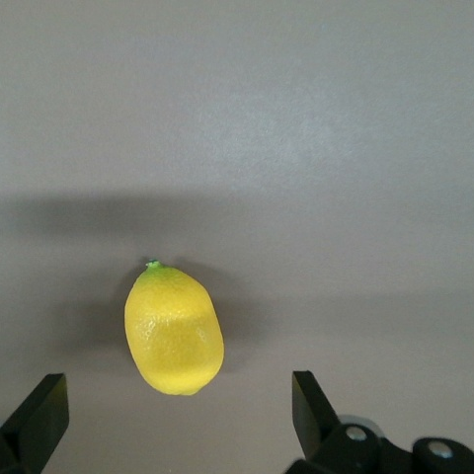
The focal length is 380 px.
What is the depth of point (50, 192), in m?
0.270
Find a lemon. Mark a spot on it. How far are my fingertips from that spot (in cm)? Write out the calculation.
Where the fingertips would meet: pixel (180, 377), depth ≈ 16.4 cm
Lemon: pixel (174, 330), depth ≈ 22.9 cm
Ahead = object depth − fingertip depth = 22.9 − 16.4 = 6.5 cm
Right of the fingertips ≈ -0.8 cm
Down from the fingertips ≈ -0.5 cm
Distance = √(ahead² + right² + down²) = √(6.5² + (-0.8)² + (-0.5)²) = 6.6 cm
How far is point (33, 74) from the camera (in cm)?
25.6
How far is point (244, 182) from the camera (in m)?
0.269
